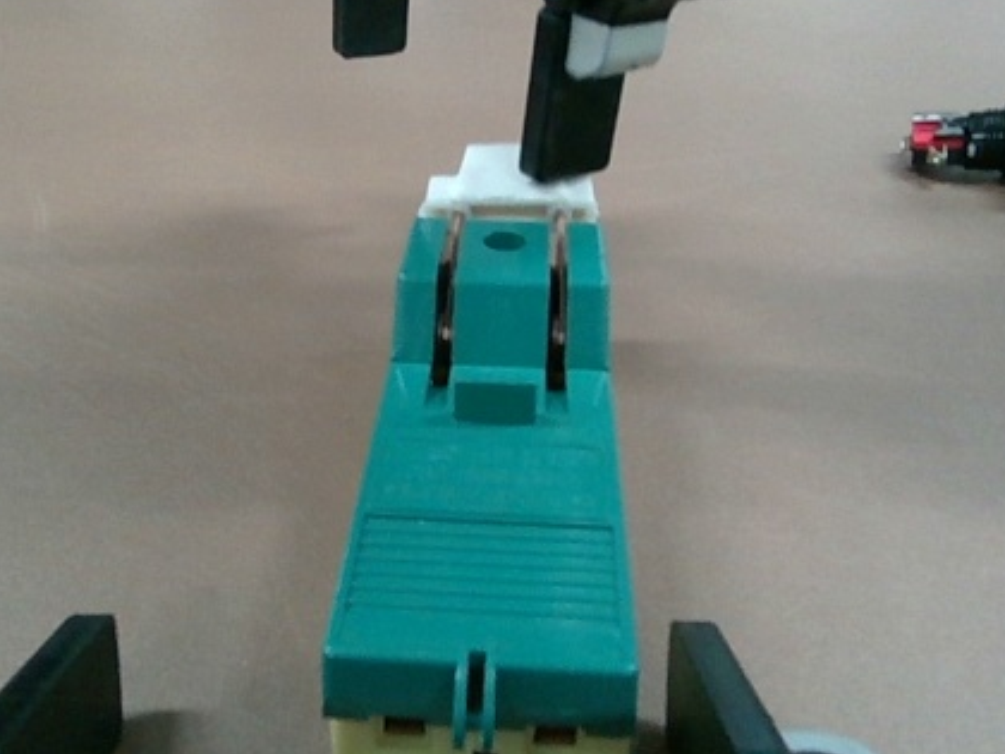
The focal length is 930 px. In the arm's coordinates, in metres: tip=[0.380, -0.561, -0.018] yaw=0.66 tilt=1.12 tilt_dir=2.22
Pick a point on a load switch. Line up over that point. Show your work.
Load switch: at (484, 506)
Where the gripper would land: (396, 674)
Error right in the image ≈ 0.015 m
Error up in the image ≈ 0.000 m
Image right, in the arm's axes = (cos(yaw), sin(yaw)) = (cos(0.66), sin(0.66)) = (0.790, 0.613)
Image up, in the arm's axes = (-sin(yaw), cos(yaw)) = (-0.613, 0.790)
Move = error right × image right + error up × image up = 0.015 × (0.790, 0.613) + 0.000 × (-0.613, 0.790) = (0.012, 0.009) m
New position = tip + move = (0.380, -0.561) + (0.012, 0.009) = (0.392, -0.552) m
Length of the move = √(0.012² + 0.009²) = 0.015 m
Already lined up (within 0.02 m)? 0.015 < 0.02, so yes
